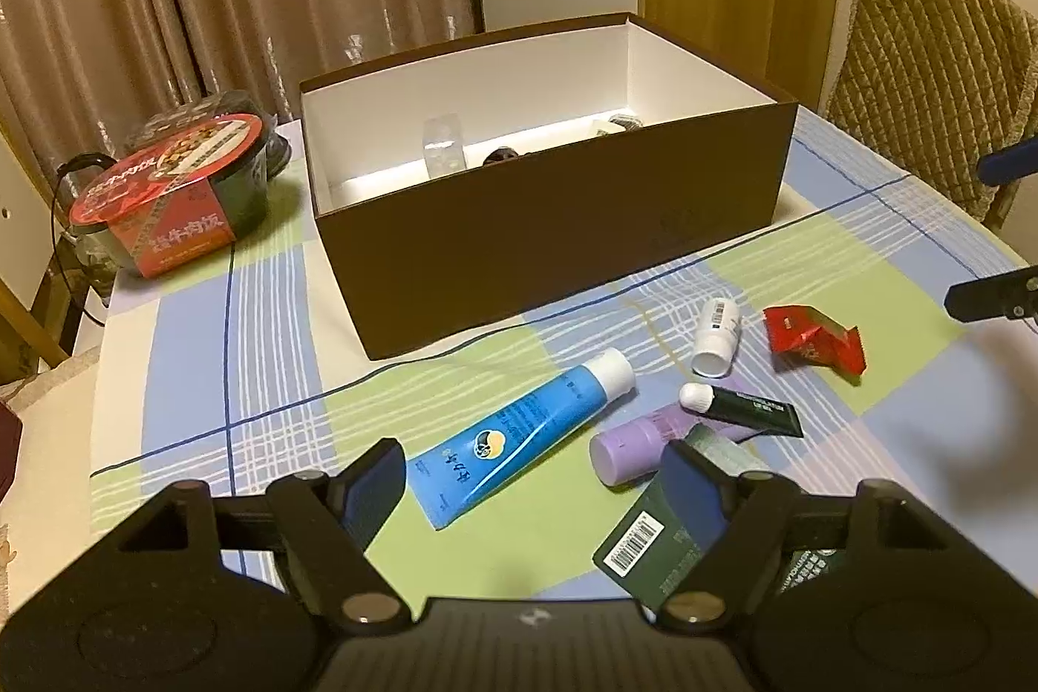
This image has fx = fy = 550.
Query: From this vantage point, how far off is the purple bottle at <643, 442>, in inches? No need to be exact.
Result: 11 inches
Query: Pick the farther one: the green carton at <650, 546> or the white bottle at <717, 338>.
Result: the white bottle
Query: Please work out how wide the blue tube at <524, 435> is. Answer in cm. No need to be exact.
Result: 3 centimetres
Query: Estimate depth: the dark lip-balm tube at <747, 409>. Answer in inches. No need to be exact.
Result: 11 inches
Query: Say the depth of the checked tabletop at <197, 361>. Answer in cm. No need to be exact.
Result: 36 centimetres
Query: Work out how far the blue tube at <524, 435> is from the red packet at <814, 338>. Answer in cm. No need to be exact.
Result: 18 centimetres
